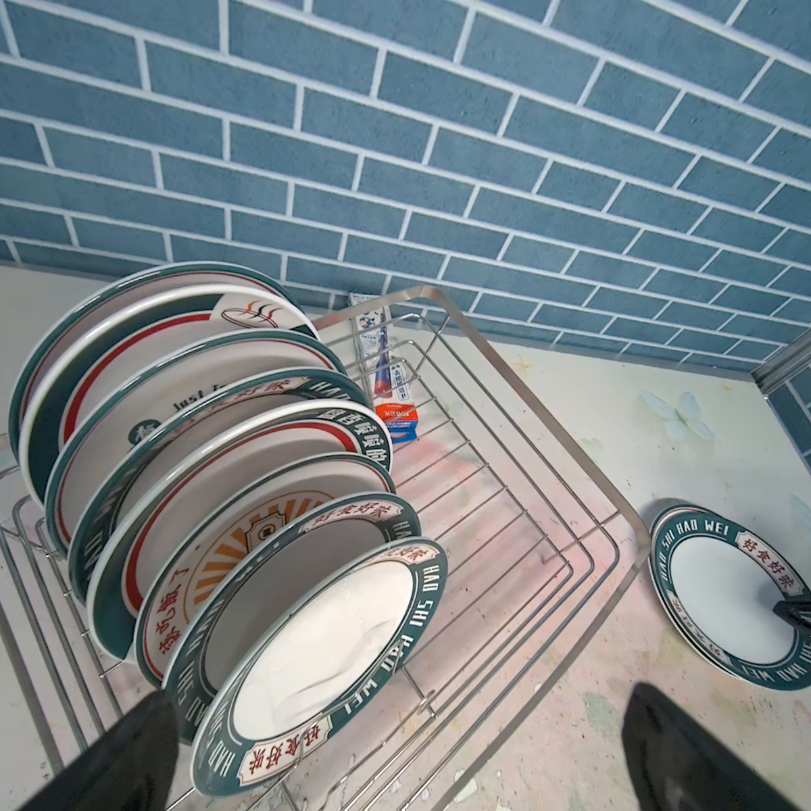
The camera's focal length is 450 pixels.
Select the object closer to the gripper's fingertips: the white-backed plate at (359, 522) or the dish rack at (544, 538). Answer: The white-backed plate
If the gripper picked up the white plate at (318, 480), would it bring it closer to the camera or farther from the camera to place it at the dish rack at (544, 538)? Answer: Farther
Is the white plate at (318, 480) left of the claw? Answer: Yes
